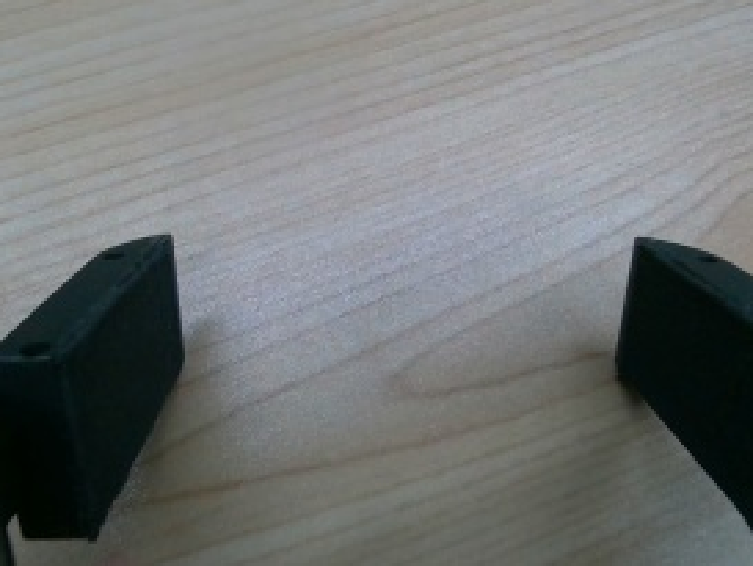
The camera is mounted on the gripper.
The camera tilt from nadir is 25°.
